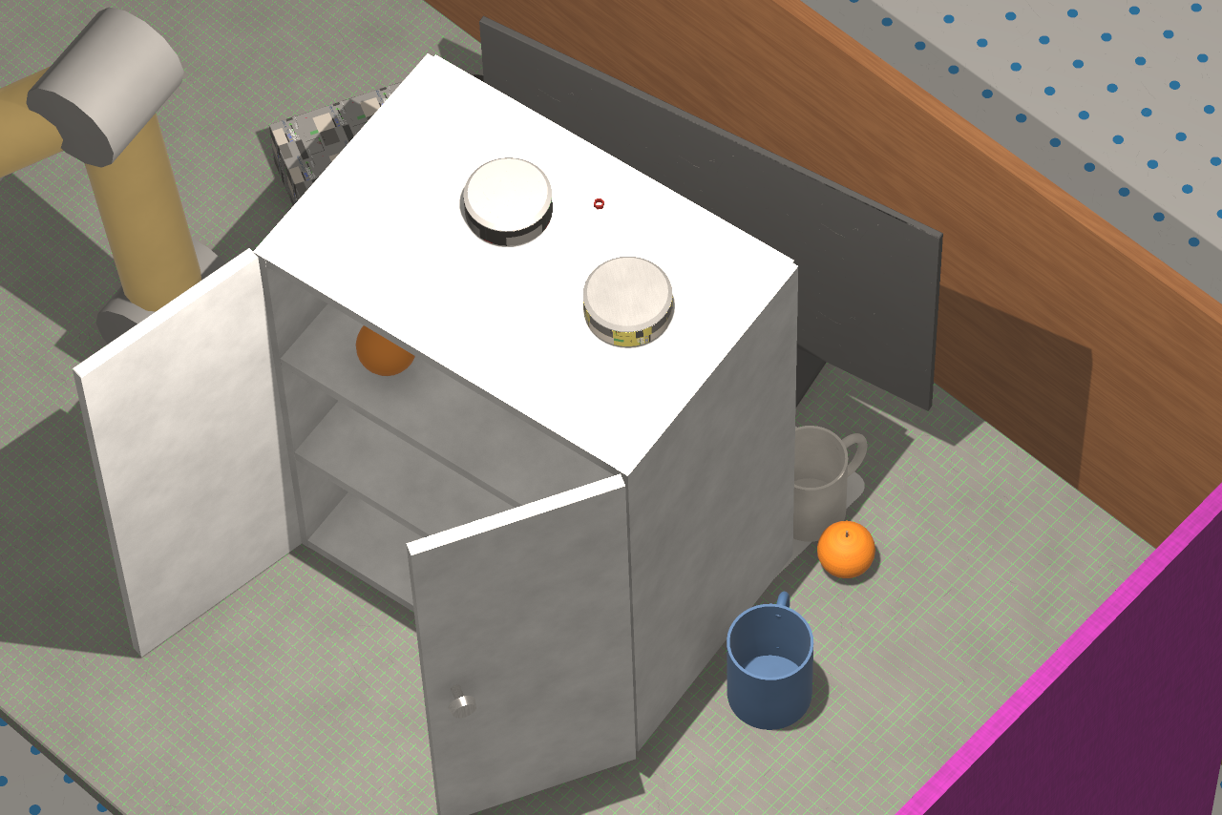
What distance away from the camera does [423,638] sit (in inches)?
185.21

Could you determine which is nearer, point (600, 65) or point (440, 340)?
point (440, 340)

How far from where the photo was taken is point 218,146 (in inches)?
215.98

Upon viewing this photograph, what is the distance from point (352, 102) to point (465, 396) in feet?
2.168

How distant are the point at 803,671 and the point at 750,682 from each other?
5.5 centimetres

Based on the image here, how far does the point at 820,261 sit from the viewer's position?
502.4 cm

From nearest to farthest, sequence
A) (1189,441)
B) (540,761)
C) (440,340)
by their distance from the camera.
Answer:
(440,340)
(540,761)
(1189,441)

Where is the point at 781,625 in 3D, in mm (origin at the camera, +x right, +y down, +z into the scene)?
(175, 224, 5073)

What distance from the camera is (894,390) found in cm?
515.0

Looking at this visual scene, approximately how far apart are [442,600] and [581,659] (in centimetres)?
24.5

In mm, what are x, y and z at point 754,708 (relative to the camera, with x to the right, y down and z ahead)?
(147, 309, 5058)

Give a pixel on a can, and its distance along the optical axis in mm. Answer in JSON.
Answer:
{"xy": [508, 201], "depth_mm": 4723}

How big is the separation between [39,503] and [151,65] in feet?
1.934

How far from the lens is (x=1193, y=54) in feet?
20.938

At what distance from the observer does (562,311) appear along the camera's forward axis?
4.699 metres

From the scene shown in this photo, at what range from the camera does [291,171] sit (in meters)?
5.378

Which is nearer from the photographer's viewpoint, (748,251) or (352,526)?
(748,251)

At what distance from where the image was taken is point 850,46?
5.325m
